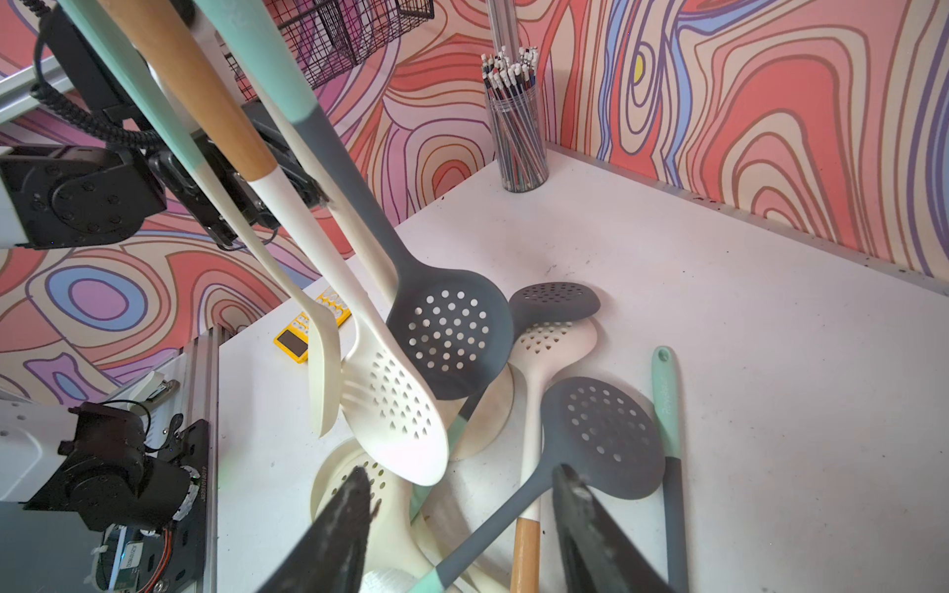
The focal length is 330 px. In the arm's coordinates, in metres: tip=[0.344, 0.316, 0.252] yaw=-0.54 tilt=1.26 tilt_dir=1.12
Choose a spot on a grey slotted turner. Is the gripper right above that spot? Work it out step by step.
Grey slotted turner: pixel (601, 435)
Going straight down, the gripper lands at: (539, 592)
Error right in the image ≈ 0.068 m
Error up in the image ≈ 0.084 m
Image right, in the arm's axes = (cos(yaw), sin(yaw)) = (cos(-0.54), sin(-0.54)) = (0.858, -0.514)
Image up, in the arm's axes = (-sin(yaw), cos(yaw)) = (0.514, 0.858)
Move = error right × image right + error up × image up = 0.068 × (0.858, -0.514) + 0.084 × (0.514, 0.858) = (0.102, 0.037) m
New position = tip + move = (0.344, 0.316) + (0.102, 0.037) = (0.446, 0.353) m
Length of the move = √(0.102² + 0.037²) = 0.109 m
Lined up (within 0.02 m)? 0.109 ≥ 0.02, so no
